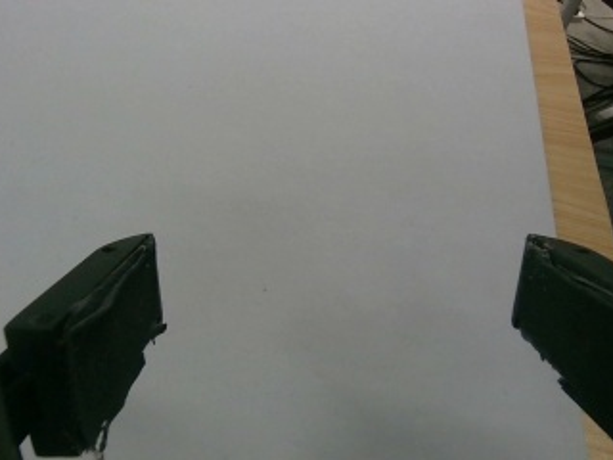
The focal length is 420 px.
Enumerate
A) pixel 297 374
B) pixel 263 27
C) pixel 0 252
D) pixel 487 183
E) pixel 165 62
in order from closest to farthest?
pixel 297 374 < pixel 0 252 < pixel 487 183 < pixel 165 62 < pixel 263 27

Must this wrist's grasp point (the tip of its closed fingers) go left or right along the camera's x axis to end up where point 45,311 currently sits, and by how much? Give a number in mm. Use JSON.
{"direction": "left", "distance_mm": 48}

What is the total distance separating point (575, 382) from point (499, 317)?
89 mm

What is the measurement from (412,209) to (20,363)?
16.4cm

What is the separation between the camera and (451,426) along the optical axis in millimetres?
140

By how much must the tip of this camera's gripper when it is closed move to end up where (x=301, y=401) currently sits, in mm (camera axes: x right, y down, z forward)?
(-9, 53, 30)

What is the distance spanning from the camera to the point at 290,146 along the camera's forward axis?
216 mm

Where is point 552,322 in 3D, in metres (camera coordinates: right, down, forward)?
(0.049, 0.018, 0.083)

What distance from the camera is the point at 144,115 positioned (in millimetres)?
226

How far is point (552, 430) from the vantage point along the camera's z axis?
0.14m

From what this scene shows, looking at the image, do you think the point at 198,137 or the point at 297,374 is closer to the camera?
the point at 297,374

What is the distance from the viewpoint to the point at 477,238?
0.608 ft

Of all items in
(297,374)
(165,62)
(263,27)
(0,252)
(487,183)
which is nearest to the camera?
(297,374)

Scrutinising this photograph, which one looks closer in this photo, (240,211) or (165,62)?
(240,211)

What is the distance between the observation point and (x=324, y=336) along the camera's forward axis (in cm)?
15.7

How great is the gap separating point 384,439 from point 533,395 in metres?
0.06

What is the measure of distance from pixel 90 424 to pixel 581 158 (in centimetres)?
27.4

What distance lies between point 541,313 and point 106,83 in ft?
0.82

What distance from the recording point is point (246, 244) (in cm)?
17.9

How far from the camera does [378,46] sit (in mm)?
275

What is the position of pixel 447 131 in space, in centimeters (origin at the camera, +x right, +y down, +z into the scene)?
(7.7, -5.4, 22.7)

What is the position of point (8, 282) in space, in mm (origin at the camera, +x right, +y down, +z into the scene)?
(-119, 21, 164)

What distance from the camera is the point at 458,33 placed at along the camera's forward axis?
290mm

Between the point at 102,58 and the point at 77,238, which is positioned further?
the point at 102,58

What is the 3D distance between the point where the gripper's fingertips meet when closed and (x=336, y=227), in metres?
0.07

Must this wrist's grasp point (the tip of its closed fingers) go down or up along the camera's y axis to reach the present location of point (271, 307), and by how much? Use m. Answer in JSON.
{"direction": "down", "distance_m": 0.024}

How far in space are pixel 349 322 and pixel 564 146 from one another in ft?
0.61
